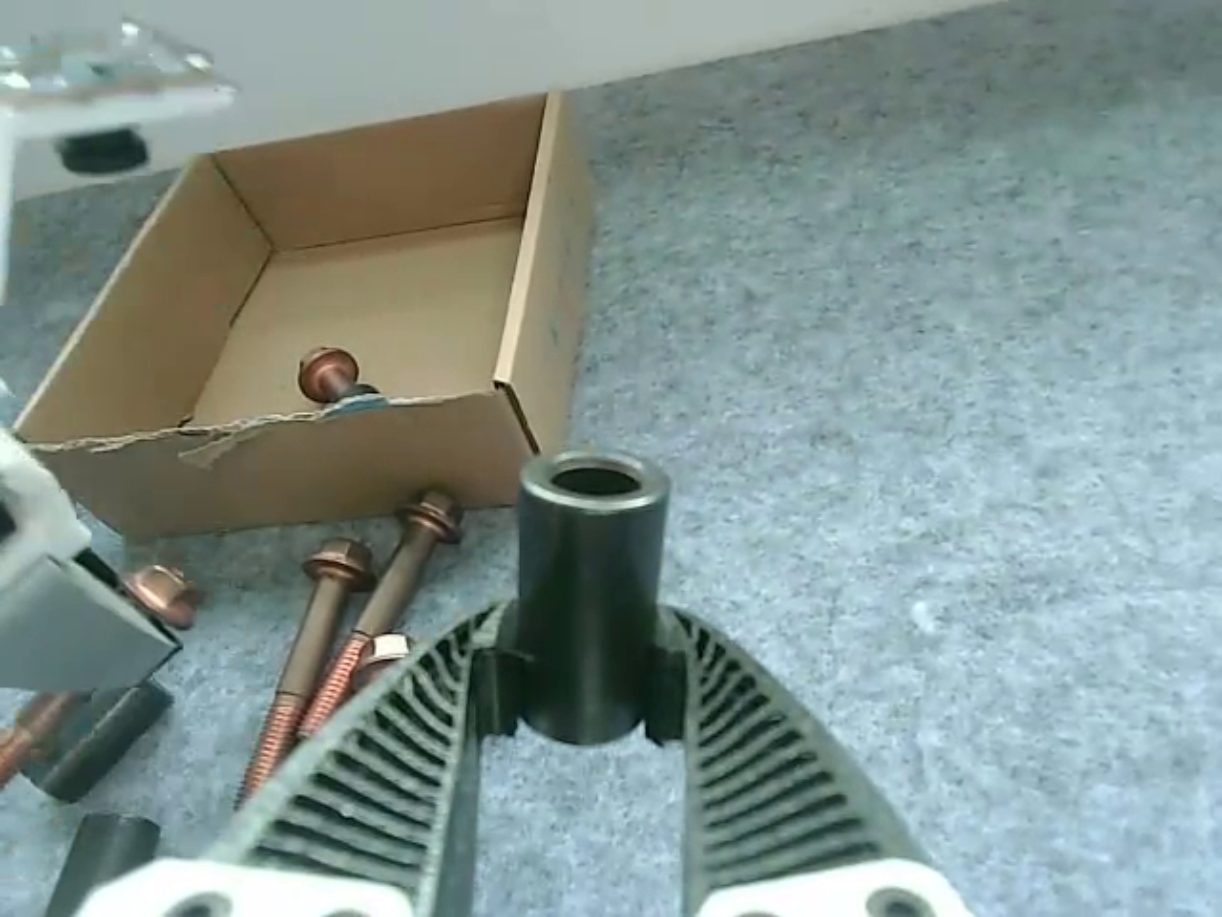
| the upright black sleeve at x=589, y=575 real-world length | 3.8 centimetres |
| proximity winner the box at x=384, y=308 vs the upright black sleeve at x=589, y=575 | The upright black sleeve |
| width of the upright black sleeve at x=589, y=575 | 1.7 centimetres |
